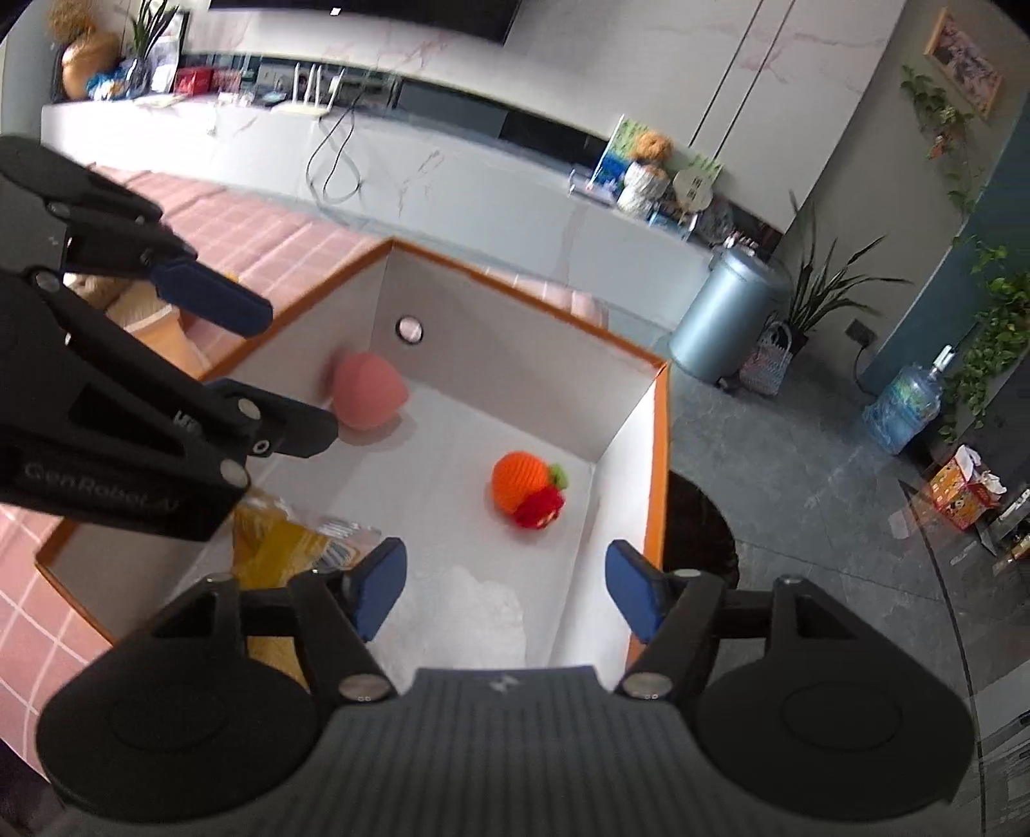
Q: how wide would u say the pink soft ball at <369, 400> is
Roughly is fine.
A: Probably around 5 cm.
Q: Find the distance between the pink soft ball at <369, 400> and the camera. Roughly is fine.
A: Roughly 31 cm from the viewpoint.
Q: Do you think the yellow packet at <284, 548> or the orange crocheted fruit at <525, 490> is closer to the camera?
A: The yellow packet, by the look of it.
